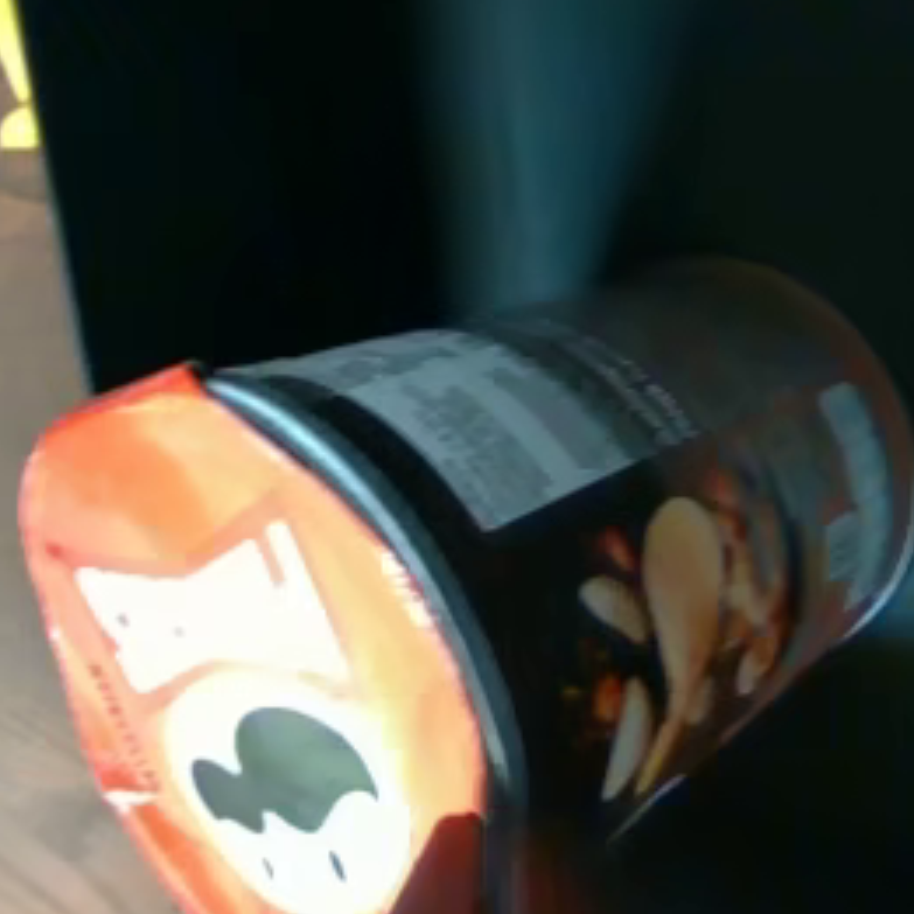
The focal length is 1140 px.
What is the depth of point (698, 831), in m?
0.205
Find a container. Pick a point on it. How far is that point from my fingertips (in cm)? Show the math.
Where the fingertips would meet: at (481, 895), depth: about 9.5 cm
Container: at (449, 565), depth: about 9.7 cm
Forward = object depth - fingertip depth = 9.7 - 9.5 = 0.2 cm
Right of the fingertips: about -0.3 cm
Down from the fingertips: about -2.7 cm
Straight-line distance = sqrt(forward^2 + right^2 + down^2) = sqrt(0.2^2 + (-0.3)^2 + (-2.7)^2) = 2.7 cm
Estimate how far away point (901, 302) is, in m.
0.162
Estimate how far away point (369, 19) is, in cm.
19.7
